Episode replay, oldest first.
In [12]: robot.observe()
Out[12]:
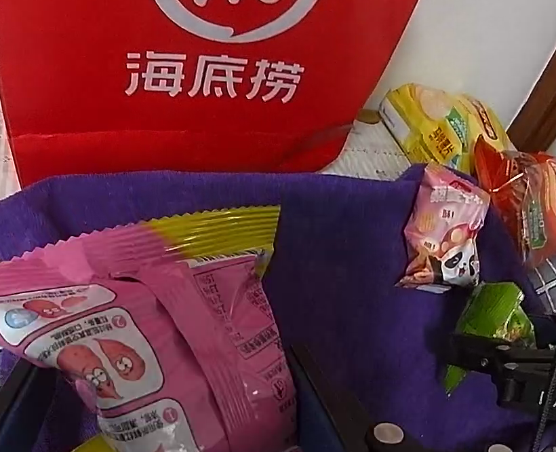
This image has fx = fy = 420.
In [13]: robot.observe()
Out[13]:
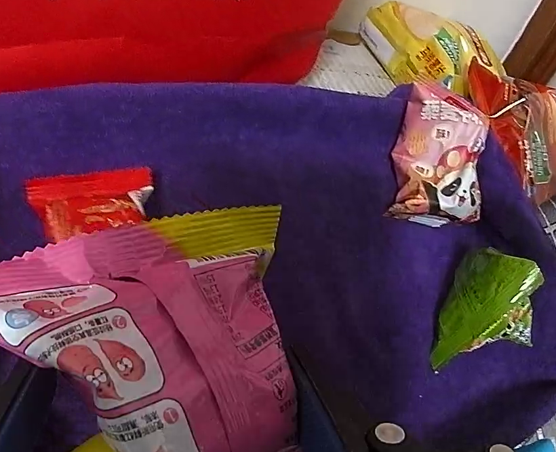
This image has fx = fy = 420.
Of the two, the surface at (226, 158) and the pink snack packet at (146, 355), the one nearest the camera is the pink snack packet at (146, 355).
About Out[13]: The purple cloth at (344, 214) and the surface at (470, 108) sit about 11.2 centimeters from each other.
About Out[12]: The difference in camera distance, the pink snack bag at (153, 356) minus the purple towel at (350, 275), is -18.0 centimeters.
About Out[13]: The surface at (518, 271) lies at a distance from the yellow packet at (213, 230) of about 14.8 centimeters.
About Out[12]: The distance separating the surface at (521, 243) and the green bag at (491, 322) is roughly 13.0 centimeters.
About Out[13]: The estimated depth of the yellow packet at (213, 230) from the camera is 12.8 centimeters.
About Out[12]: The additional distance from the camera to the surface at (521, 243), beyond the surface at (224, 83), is 10.3 centimeters.
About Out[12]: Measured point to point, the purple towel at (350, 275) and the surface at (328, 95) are 11.2 centimeters apart.
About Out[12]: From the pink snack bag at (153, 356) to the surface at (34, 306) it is 3.0 centimeters.
